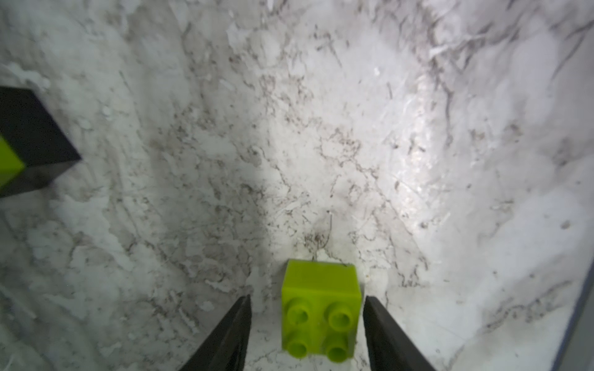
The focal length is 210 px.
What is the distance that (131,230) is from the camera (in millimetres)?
99

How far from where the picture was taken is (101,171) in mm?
91

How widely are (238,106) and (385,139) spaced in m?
0.057

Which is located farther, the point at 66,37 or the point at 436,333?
the point at 436,333

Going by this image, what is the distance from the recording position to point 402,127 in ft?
0.255

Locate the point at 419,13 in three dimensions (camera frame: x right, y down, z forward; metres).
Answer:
(0.038, -0.054, 0.068)

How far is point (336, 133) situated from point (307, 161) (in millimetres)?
15

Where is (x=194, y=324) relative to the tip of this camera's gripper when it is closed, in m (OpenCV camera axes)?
(-0.060, 0.019, 0.018)

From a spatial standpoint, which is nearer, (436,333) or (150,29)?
(150,29)

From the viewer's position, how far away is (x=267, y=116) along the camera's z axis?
80 mm

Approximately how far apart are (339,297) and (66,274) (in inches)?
5.59

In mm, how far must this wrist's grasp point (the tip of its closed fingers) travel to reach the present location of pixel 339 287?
23

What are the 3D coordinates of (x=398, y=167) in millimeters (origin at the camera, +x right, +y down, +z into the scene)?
(37, -8, 82)

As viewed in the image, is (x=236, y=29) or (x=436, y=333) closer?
(x=236, y=29)

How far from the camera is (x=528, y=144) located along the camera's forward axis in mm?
76

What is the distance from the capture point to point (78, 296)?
0.370 feet

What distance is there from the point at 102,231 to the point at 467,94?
16.5 cm

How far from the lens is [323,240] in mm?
93

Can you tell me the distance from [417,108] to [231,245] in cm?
9.4

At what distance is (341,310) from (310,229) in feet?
0.104

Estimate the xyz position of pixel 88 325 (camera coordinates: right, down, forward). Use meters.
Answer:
(-0.124, 0.073, 0.119)

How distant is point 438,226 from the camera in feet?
0.288

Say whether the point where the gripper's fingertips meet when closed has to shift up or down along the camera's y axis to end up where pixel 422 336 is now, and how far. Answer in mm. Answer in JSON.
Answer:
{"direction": "down", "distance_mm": 19}

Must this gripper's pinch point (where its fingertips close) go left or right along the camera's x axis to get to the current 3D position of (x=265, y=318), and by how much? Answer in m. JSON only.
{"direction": "left", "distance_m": 0.020}

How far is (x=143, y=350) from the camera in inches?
4.78
